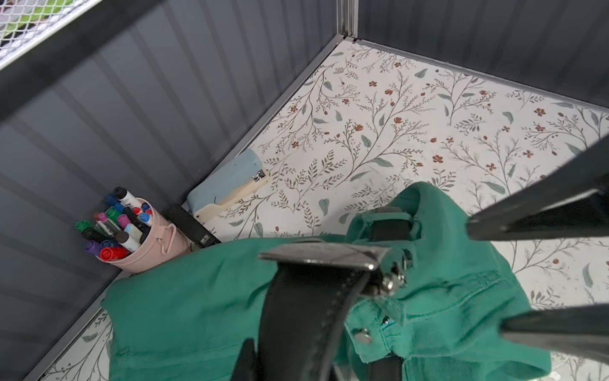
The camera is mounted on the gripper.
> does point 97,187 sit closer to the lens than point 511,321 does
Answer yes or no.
no
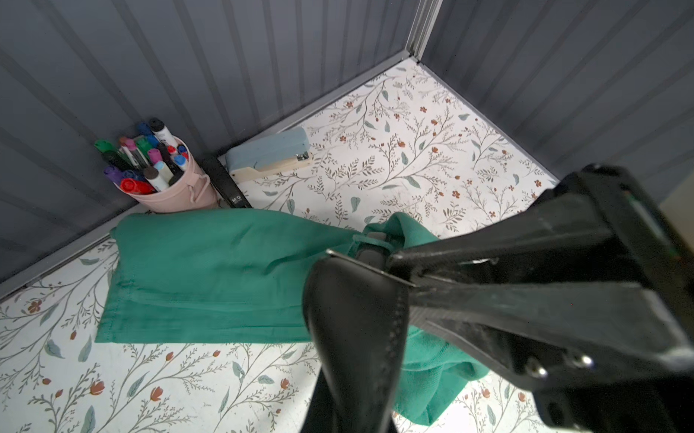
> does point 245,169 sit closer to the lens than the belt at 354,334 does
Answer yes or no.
no
